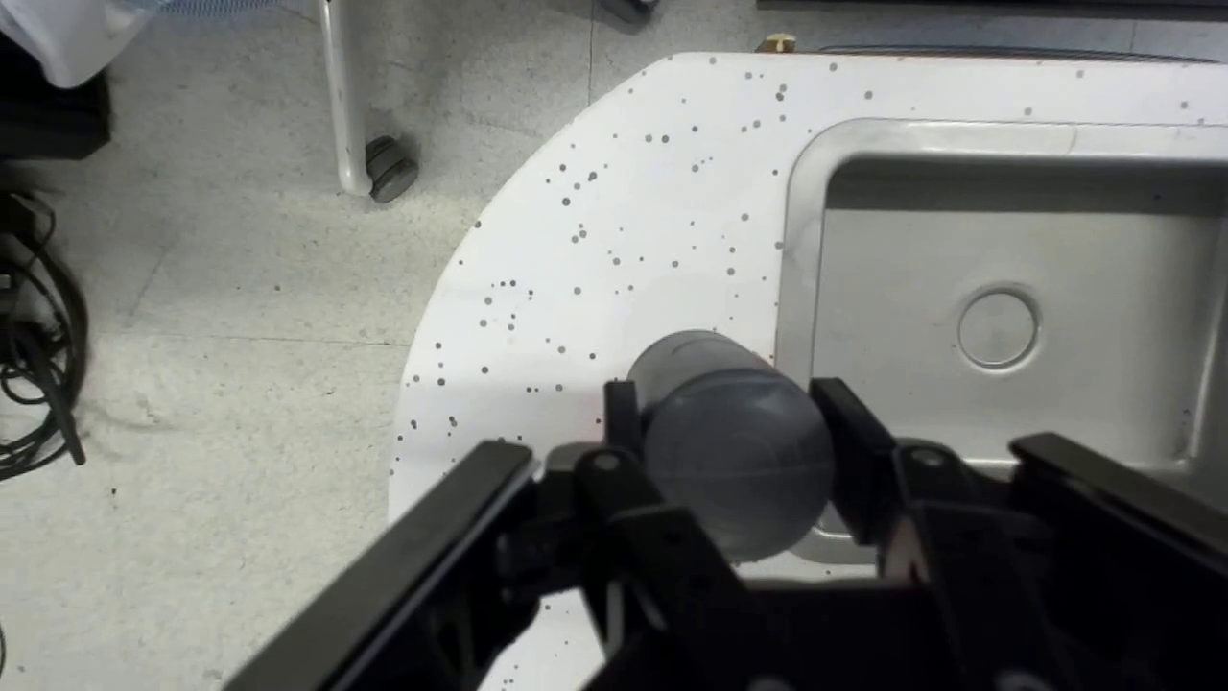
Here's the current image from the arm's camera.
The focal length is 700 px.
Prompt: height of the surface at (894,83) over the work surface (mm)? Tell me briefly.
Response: Its height is 0 millimetres.

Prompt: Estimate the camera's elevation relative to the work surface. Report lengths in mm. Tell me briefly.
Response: The camera is at 285 millimetres.

